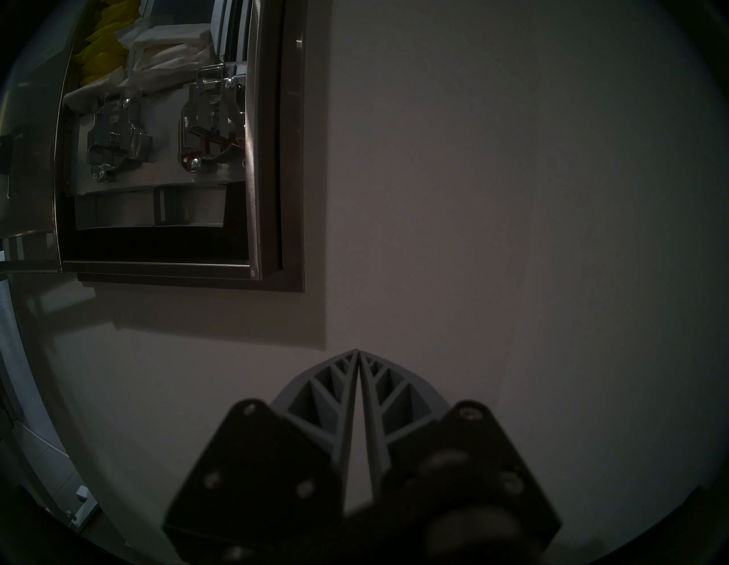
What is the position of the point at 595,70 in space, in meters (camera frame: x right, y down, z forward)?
(0.268, -0.239, 0.235)

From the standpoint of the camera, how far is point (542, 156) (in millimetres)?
266

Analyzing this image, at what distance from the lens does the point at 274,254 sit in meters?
0.288

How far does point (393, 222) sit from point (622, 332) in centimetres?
32.6

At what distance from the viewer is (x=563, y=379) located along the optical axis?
320mm

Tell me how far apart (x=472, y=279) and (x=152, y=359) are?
1.425 ft

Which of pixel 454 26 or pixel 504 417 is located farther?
pixel 504 417

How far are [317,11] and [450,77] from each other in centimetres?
15.7

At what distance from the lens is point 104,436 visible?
40.8 cm

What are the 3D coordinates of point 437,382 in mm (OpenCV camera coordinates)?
(96, 126, 334)

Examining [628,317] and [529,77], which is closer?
[529,77]

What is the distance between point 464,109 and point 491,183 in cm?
8.0

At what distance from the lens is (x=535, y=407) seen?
332 mm

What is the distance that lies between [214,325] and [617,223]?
499 millimetres

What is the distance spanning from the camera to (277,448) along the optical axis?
0.201 feet

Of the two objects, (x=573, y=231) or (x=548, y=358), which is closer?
(x=573, y=231)

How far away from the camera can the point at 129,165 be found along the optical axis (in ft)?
0.838

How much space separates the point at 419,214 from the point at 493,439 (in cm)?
25.3

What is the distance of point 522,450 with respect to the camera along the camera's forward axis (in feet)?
1.140

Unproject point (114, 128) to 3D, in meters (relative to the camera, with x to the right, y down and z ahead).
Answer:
(-0.255, -0.158, 0.233)

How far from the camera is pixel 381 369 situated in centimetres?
11.4
